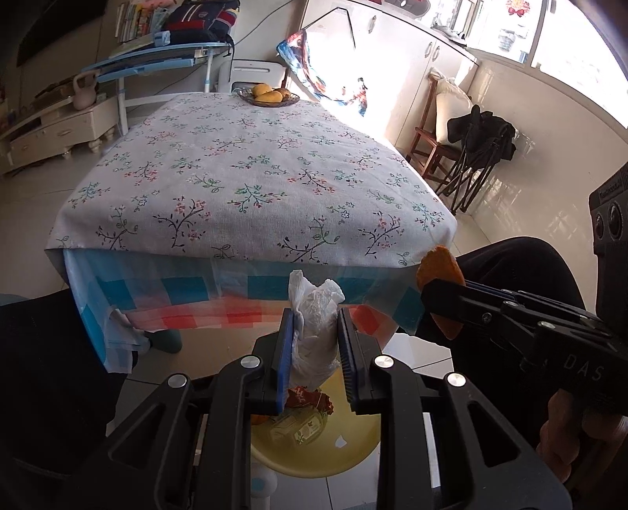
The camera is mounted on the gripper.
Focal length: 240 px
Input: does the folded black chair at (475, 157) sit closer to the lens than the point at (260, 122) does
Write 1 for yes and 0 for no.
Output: 0
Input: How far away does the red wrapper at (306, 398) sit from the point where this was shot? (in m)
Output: 0.373
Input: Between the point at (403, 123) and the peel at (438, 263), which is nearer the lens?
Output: peel at (438, 263)
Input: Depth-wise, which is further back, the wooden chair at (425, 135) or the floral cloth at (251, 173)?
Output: wooden chair
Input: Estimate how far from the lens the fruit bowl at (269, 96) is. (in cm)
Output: 43.3
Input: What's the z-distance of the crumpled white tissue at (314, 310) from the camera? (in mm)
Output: 116
